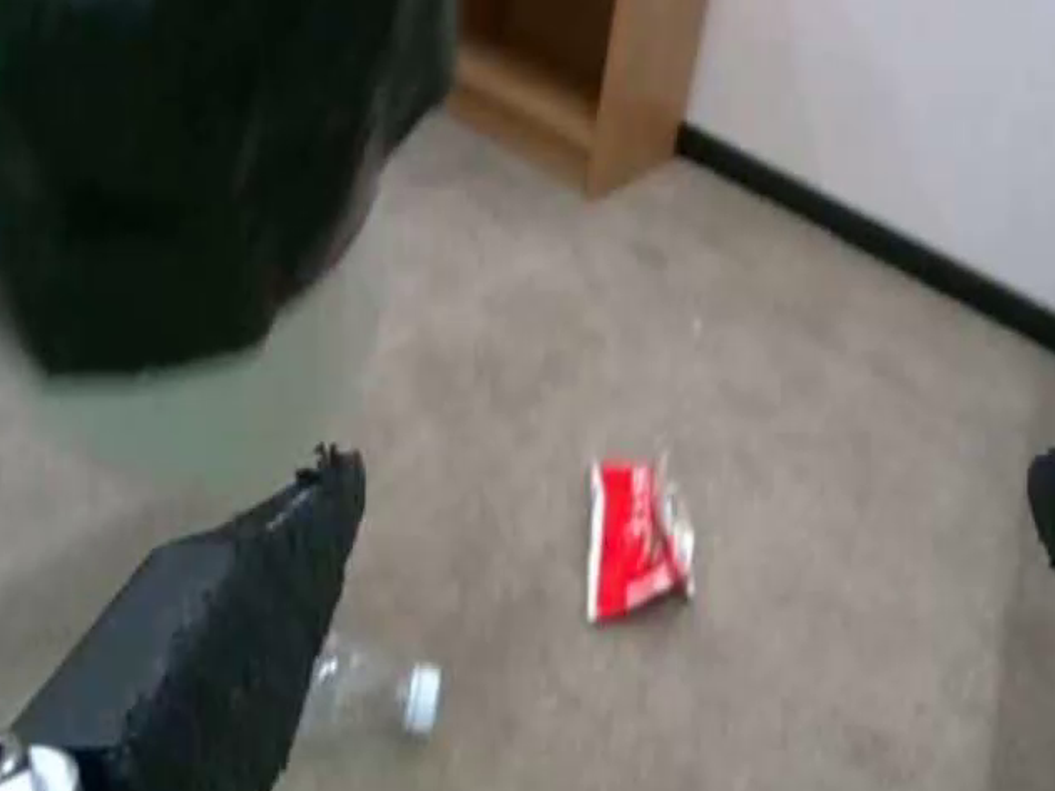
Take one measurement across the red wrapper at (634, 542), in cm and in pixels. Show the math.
Real size: about 9.4 cm
Endpoints: (591, 542), (693, 542)
Size in the image = 693 - 591 = 102 px
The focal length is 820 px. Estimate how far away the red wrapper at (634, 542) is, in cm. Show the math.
Depth = focal length * real size / size in the image = 820 * 9.4 / 102 = 75.6 cm
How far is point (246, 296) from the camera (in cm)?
33.9
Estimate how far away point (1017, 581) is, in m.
0.867
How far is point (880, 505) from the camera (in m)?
0.895
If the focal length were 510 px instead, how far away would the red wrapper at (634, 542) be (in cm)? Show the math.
Depth = focal length * real size / size in the image = 510 * 9.4 / 102 = 47.0 cm
